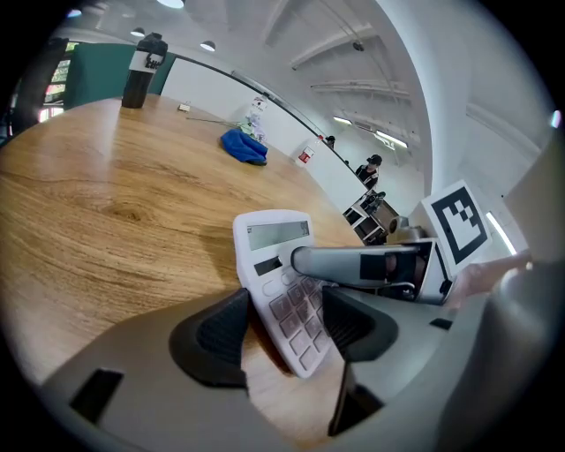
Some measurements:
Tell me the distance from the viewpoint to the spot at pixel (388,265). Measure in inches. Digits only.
3.0

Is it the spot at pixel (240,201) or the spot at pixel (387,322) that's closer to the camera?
spot at pixel (387,322)

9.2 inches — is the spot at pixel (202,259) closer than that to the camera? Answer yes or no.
yes

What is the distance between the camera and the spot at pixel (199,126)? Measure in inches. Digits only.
12.0

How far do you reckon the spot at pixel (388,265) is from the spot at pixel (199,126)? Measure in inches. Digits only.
19.9

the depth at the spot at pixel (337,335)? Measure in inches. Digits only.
2.6

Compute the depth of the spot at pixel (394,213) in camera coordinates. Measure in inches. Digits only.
139.1

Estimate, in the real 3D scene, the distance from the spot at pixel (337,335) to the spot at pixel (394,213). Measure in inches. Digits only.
196.3

